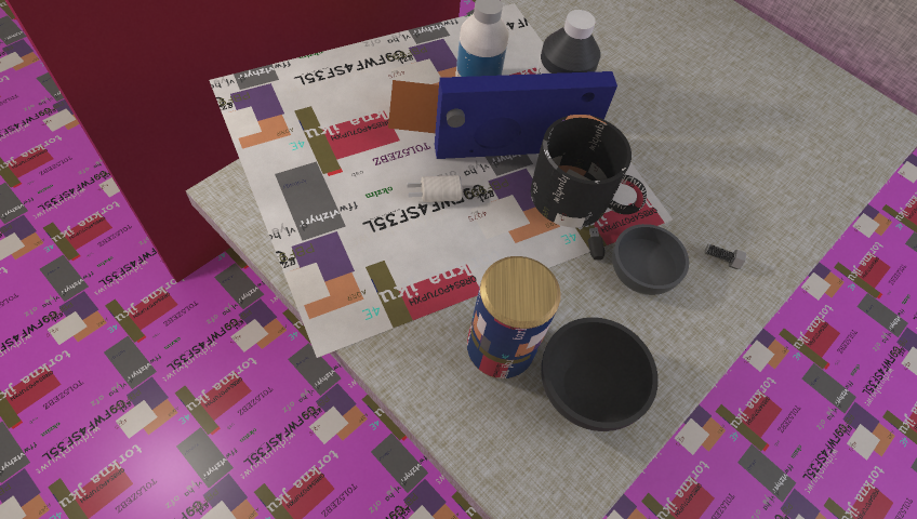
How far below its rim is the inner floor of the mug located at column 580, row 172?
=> 7.8 centimeters
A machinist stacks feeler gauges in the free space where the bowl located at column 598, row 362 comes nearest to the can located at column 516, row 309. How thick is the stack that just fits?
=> 0.5 centimeters
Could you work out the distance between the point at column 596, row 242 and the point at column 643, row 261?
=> 5.4 centimeters
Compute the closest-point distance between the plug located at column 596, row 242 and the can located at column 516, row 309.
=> 11.0 centimeters
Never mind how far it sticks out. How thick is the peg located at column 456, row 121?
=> 1.9 centimeters
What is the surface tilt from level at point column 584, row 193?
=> 90°
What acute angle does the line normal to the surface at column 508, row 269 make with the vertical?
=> 0°
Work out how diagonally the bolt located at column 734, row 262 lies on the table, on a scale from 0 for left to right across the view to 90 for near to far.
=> 22°
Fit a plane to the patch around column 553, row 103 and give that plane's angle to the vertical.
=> 0°
